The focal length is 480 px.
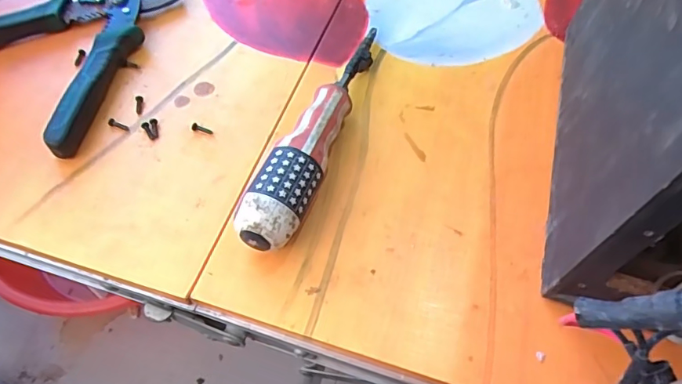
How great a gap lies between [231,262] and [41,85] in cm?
19.3

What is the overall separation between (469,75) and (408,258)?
0.497 ft

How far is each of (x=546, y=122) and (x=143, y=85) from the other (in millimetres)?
267

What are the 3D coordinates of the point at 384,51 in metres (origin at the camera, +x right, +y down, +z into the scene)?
(0.031, -0.101, 0.345)

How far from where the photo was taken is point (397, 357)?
0.767ft

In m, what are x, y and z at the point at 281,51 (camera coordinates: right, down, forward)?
(-0.042, -0.100, 0.341)

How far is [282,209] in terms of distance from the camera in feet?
0.763

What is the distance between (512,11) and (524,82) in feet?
0.260

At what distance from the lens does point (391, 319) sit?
24.3 cm

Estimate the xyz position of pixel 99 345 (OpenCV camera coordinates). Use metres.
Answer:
(-0.373, 0.238, 0.745)

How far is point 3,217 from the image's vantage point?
10.42 inches

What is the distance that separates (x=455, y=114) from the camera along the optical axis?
318mm

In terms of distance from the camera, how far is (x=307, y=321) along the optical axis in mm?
239

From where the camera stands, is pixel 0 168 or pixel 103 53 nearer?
pixel 0 168

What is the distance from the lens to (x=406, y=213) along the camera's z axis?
10.86 inches

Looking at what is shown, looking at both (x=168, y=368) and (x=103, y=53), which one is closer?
(x=103, y=53)

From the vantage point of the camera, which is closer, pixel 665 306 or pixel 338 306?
pixel 665 306

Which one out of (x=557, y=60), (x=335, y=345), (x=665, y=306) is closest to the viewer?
(x=665, y=306)

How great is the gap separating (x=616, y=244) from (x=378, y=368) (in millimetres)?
122

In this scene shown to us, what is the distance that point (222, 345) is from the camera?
74.8 cm

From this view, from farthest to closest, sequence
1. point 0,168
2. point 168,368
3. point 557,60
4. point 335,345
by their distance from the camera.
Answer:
1. point 168,368
2. point 557,60
3. point 0,168
4. point 335,345

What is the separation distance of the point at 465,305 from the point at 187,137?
0.616 feet

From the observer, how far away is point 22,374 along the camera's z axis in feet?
2.379
